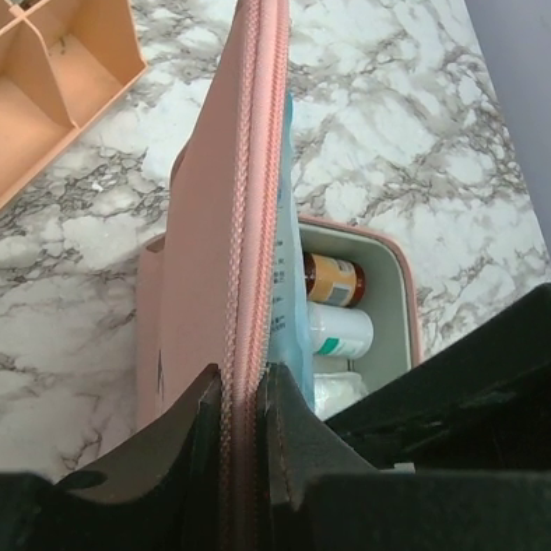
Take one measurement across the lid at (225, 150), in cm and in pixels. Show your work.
True size ≈ 9.6 cm
Edge pixels: (211, 363), (235, 11)
Size in the image = sqrt((235 - 211)^2 + (363 - 11)^2) = 353 px
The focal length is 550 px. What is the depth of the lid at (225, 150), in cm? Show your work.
Distance = focal length * true size / size in the image = 550 * 9.6 / 353 = 15.0 cm
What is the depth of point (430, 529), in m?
0.031
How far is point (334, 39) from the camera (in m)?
0.607
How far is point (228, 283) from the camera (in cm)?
12.8
